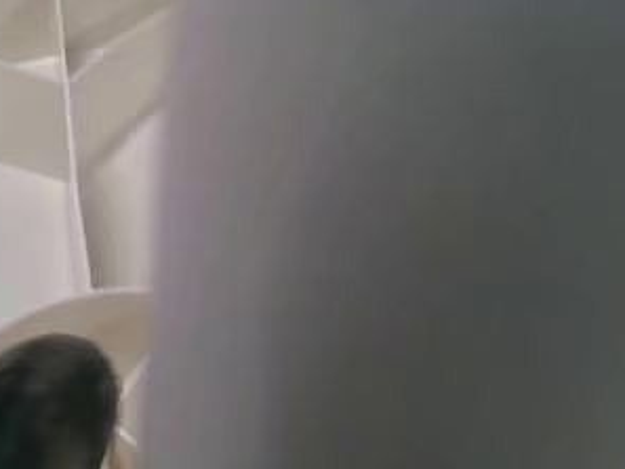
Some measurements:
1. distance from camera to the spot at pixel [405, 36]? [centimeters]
about 4.8 cm
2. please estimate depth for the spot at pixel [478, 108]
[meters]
about 0.050 m
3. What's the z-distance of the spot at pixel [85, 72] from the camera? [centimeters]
about 25.6 cm
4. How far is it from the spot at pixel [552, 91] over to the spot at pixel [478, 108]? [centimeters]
about 0.4 cm
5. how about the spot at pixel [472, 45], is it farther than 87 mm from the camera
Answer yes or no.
no
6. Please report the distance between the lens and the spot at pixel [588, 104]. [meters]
about 0.050 m
